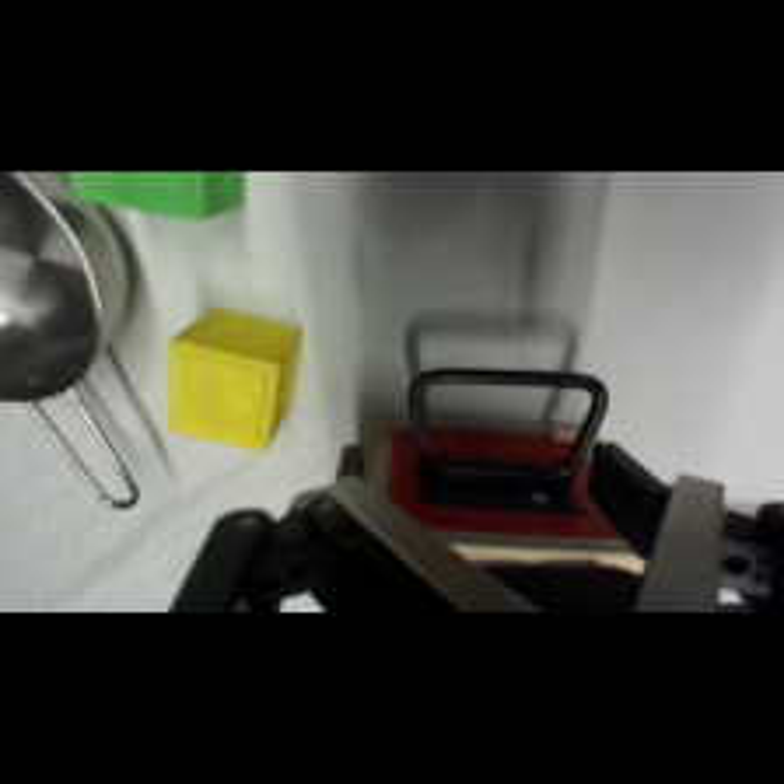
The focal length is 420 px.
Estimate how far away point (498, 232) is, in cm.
23.4
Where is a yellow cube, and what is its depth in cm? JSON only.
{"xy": [232, 372], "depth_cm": 22.2}
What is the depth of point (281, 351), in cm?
23.2
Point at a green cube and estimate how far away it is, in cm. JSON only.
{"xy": [180, 194], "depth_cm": 18.3}
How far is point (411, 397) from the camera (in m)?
0.229
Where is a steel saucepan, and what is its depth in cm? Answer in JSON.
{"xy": [64, 271], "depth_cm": 25.1}
